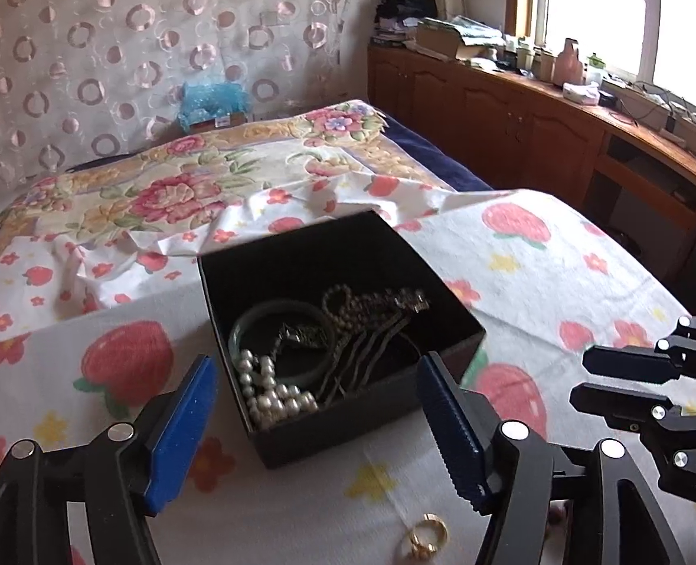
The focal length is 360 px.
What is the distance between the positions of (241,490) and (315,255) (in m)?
0.161

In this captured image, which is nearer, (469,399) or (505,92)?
(469,399)

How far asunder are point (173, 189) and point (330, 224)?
35.11 inches

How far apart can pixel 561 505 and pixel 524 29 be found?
2088 mm

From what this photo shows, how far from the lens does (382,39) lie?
1.816 metres

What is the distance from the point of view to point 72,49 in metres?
1.103

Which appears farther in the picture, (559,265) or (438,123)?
(438,123)

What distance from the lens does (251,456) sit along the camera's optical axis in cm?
18.1

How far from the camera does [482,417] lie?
0.085 meters

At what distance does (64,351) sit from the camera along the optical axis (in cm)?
21.7

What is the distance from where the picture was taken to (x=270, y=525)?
15.3cm

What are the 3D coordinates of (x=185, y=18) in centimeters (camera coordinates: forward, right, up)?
(133.3, -79.5, 133.1)

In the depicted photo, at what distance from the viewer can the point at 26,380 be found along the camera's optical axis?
0.191m

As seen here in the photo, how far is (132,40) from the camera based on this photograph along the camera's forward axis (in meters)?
1.260

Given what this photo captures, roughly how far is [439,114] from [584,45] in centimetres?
84.1

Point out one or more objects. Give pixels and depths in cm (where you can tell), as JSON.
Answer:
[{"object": "green bangle", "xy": [254, 329]}, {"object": "strawberry-print cloth", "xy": [296, 532], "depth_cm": 15.1}, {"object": "floral quilt", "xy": [177, 184], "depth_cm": 96.2}, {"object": "gold ring", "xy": [428, 535]}, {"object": "pearl string", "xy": [272, 394]}, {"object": "black open box", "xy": [355, 411], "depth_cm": 16.3}]

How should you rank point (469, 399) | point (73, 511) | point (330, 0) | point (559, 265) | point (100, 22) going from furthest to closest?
point (330, 0)
point (100, 22)
point (559, 265)
point (73, 511)
point (469, 399)

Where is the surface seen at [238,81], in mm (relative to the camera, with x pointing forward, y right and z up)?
(1700, -584, 1098)
